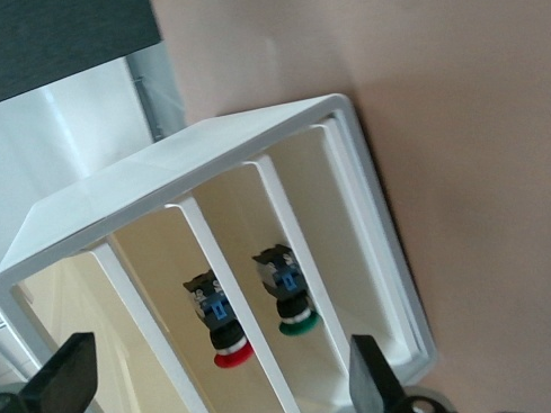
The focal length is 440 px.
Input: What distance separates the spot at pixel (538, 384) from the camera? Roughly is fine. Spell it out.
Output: thirty-four centimetres
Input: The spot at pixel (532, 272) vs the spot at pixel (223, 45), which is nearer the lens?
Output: the spot at pixel (532, 272)
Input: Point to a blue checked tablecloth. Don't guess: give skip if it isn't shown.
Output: skip
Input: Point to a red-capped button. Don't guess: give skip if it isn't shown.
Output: (225, 332)
